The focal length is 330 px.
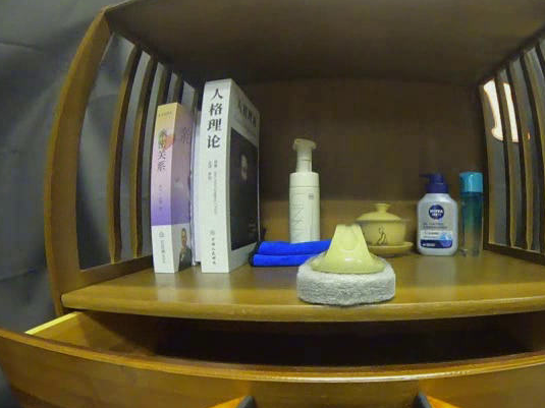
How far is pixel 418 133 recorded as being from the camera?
55.5 centimetres

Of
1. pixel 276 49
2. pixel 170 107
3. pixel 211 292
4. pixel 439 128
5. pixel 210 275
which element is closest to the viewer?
pixel 211 292

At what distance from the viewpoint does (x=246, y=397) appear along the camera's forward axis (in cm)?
12.7

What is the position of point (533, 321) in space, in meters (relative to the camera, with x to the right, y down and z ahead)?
(0.305, 0.146, 0.281)

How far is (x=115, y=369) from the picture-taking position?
0.475ft

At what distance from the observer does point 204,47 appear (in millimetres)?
459

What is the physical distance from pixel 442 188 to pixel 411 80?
275 mm

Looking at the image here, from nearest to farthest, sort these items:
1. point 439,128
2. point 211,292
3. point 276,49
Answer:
1. point 211,292
2. point 276,49
3. point 439,128

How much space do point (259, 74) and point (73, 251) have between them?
1.514ft

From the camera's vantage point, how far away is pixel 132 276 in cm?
37.5

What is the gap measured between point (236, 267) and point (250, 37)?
0.38m

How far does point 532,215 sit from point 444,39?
0.33 m

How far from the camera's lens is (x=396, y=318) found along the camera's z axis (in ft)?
0.68

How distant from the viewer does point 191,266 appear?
42.8 cm

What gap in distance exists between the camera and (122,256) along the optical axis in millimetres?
393

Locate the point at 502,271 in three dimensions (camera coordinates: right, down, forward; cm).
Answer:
(25.5, 7.6, 30.1)

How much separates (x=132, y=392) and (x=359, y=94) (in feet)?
1.99

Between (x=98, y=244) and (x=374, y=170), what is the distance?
0.73 m

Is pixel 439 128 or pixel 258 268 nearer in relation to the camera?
pixel 258 268

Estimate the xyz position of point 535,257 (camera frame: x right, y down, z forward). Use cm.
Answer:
(33.6, 6.4, 32.9)

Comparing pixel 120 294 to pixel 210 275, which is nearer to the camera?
pixel 120 294

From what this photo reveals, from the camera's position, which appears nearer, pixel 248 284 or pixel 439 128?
pixel 248 284

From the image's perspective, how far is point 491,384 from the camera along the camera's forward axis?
0.11 metres
